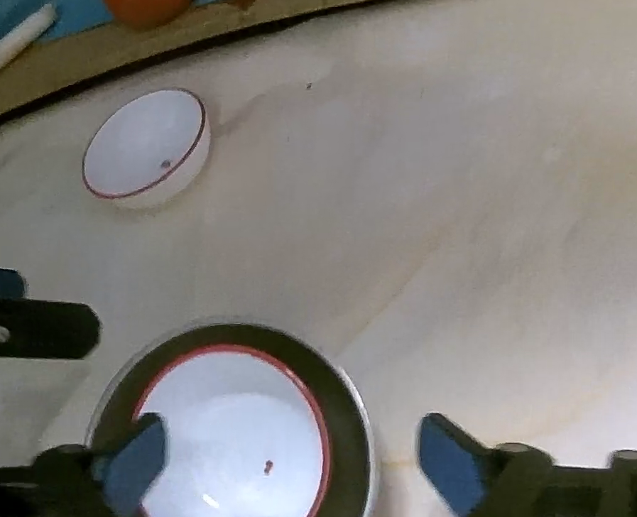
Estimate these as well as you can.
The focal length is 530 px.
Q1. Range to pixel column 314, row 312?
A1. 9.9 inches.

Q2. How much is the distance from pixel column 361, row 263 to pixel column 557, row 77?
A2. 6.5 inches.

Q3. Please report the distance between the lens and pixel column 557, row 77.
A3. 10.8 inches.

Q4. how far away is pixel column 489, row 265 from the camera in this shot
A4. 9.4 inches.

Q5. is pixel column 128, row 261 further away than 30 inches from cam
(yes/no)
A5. No.

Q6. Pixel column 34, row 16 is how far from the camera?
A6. 13.6 inches.

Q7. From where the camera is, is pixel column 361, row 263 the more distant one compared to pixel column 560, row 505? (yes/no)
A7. Yes.

